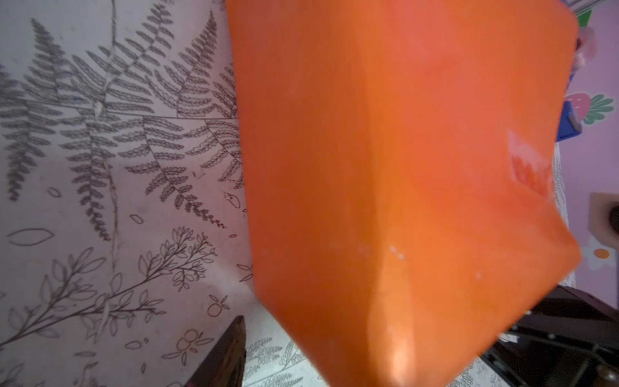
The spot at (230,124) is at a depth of 11.2 cm.
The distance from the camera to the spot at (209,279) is 10.1 cm.
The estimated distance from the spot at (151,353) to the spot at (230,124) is 10.1 cm.
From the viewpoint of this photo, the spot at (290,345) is 11.8 cm away.
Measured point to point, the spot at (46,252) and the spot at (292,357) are 11.4 cm apart.
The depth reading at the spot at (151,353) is 8.9 cm.
